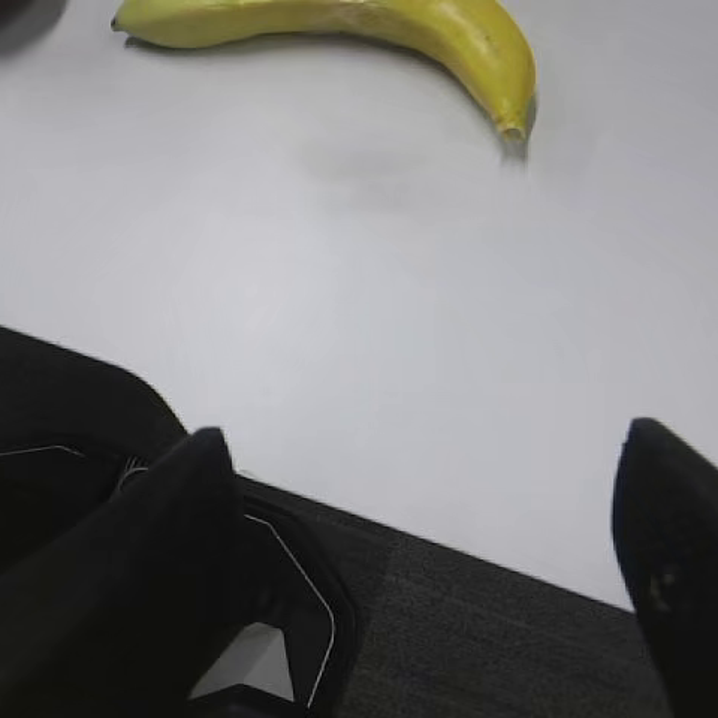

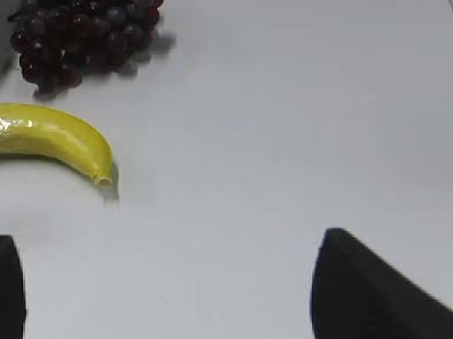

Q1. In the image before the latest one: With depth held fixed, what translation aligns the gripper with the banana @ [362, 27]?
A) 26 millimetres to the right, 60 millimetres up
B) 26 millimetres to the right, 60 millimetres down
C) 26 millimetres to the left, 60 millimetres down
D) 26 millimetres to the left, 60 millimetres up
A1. D) 26 millimetres to the left, 60 millimetres up

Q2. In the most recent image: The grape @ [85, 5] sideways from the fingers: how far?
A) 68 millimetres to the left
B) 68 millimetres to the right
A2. A) 68 millimetres to the left

